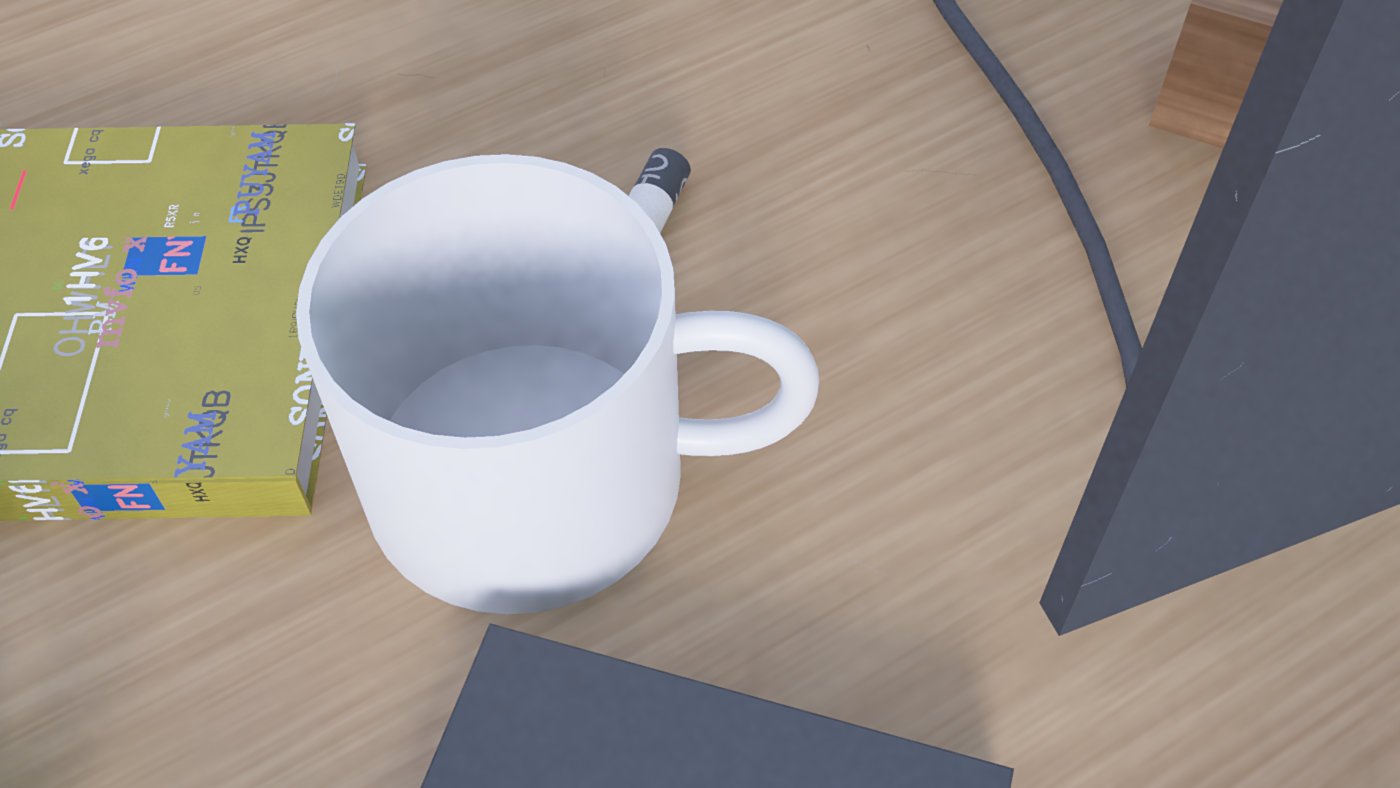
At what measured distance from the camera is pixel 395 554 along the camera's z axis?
0.39 m

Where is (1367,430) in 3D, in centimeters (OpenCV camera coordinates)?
(12.2, 0.7, 26.6)

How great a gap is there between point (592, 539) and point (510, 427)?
63 mm

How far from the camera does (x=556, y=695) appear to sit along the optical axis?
35.2 cm

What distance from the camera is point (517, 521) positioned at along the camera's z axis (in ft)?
1.15

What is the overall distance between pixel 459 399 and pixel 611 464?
0.09 meters

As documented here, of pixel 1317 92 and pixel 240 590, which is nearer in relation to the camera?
pixel 1317 92

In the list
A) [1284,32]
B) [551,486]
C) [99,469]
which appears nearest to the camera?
[1284,32]

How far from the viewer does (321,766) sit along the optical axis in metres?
0.36

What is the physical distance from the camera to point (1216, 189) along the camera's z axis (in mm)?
193

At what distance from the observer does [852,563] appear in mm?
397

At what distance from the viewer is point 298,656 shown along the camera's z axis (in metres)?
0.38

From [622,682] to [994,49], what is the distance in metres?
0.28

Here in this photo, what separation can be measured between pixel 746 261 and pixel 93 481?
202 mm

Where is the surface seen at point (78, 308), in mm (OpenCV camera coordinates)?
(-182, -25, 426)

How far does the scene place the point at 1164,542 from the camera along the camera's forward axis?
10.69 inches

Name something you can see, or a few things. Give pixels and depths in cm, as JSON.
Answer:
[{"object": "mug", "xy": [514, 347], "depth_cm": 43.6}]

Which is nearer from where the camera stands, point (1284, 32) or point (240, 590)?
point (1284, 32)
